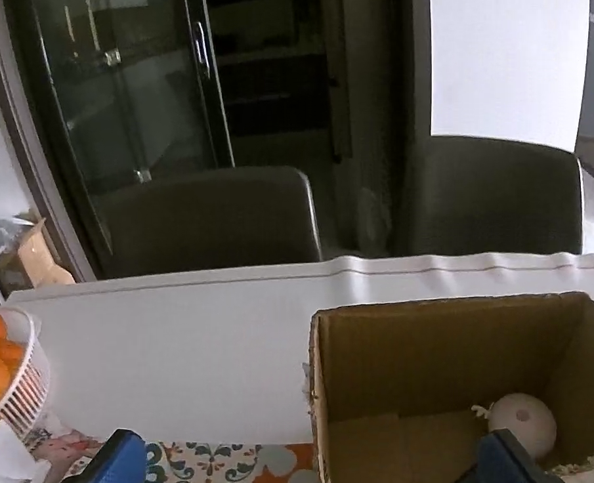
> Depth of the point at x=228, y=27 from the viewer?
About 169 centimeters
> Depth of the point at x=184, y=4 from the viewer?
About 119 centimeters
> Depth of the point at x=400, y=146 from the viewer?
About 156 centimeters
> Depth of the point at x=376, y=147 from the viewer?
About 159 centimeters
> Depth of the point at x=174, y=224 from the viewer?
About 66 centimeters
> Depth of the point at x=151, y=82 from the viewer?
About 136 centimeters
